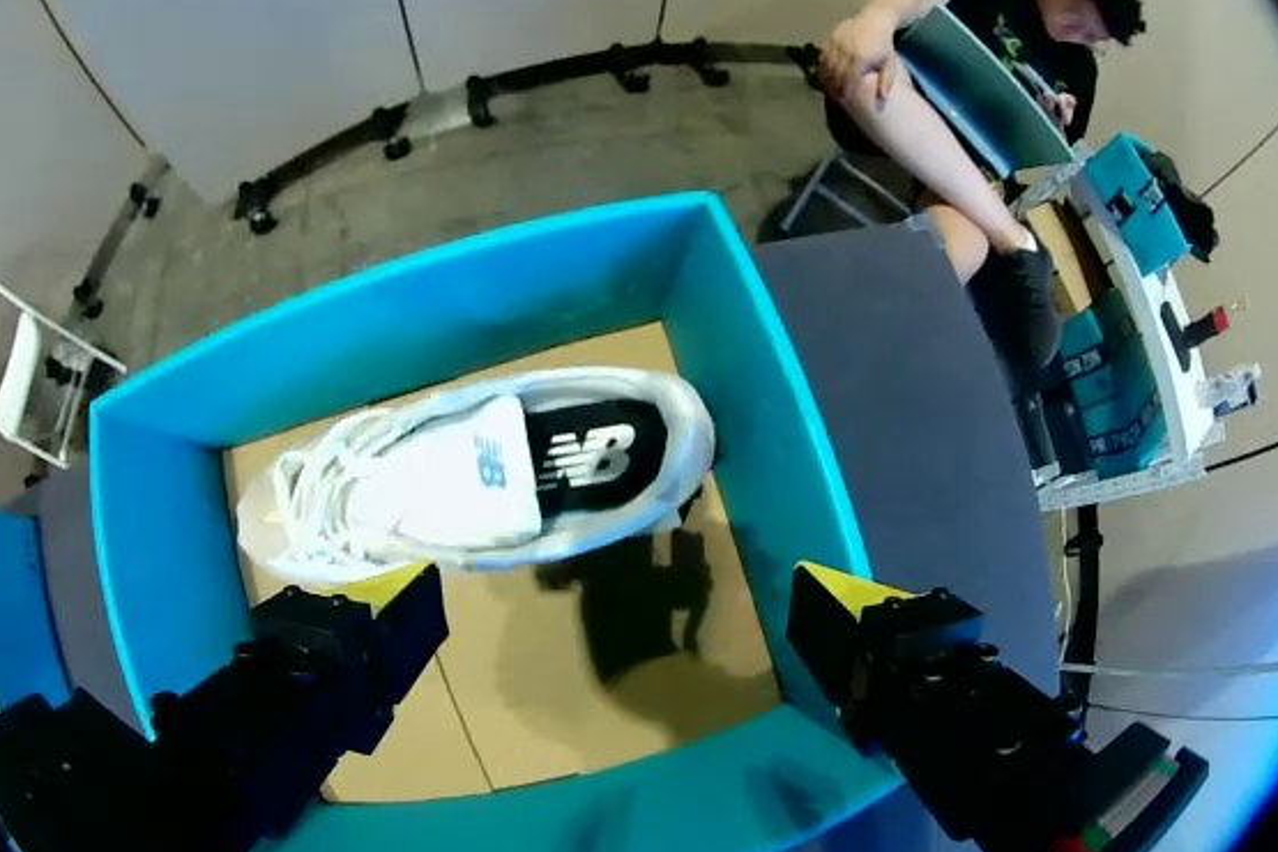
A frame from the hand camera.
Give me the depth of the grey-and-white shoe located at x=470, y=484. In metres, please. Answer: roughly 0.204 metres
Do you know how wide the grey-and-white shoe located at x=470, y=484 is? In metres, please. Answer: roughly 0.084 metres
